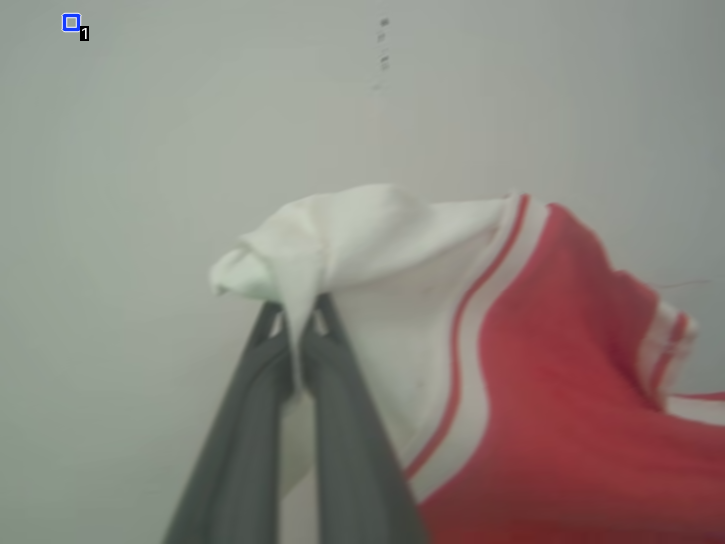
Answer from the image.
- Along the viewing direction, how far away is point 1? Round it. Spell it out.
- eleven inches
